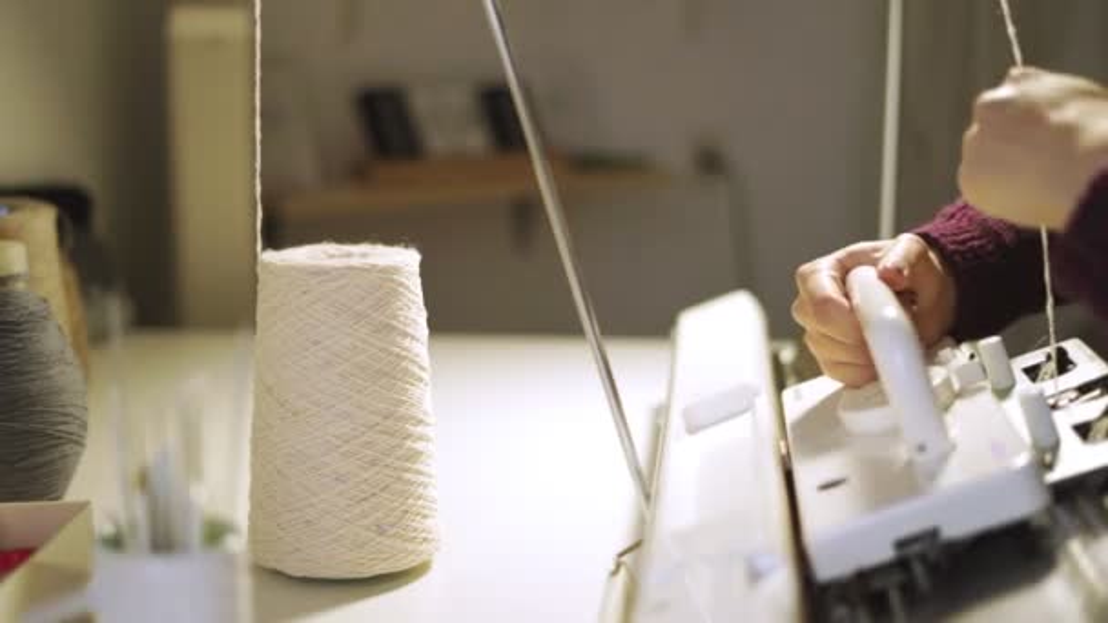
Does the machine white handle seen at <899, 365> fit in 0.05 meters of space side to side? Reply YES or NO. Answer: YES.
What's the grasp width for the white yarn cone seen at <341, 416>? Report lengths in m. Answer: 0.11 meters.
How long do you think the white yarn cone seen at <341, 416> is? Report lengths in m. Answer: 0.21 meters.
